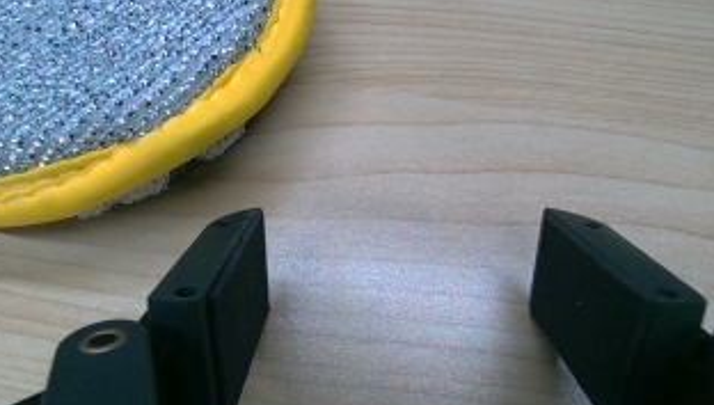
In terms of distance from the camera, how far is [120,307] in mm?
109

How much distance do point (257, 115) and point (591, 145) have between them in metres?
0.09

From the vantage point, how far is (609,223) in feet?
0.39

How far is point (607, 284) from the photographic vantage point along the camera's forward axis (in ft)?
0.23

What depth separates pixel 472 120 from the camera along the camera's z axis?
0.13 meters

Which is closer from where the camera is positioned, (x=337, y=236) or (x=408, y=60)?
(x=337, y=236)

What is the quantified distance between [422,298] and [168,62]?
7.4cm

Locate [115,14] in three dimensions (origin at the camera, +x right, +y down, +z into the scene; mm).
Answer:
(-54, -42, 114)

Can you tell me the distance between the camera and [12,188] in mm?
101

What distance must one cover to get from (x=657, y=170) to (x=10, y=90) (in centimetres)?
15.0

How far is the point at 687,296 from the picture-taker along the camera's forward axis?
0.210ft

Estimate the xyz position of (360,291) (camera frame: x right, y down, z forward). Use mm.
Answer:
(1, 20, 110)

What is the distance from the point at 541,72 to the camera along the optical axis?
143 millimetres

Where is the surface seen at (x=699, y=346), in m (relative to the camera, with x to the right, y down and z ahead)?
(0.046, 0.019, 0.065)

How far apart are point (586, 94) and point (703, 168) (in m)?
0.04

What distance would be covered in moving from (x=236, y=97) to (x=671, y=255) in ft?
0.34

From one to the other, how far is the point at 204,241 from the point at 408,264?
0.05 m

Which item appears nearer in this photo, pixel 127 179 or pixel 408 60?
pixel 127 179

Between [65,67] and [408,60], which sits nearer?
[65,67]

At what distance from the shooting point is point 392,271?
0.369ft

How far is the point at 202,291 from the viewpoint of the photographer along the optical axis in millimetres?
66
